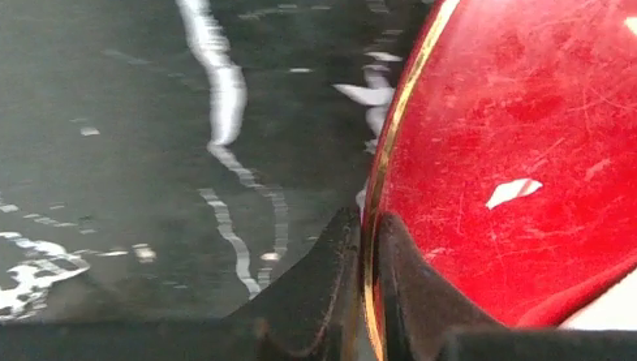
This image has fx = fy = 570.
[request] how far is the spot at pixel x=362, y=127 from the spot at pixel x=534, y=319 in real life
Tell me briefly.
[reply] It comes to 91mm.
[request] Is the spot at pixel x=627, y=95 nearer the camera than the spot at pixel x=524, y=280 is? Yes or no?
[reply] yes
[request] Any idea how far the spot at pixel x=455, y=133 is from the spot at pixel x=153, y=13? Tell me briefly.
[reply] Just about 75mm.
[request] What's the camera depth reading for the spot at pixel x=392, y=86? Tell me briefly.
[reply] Close to 138mm.
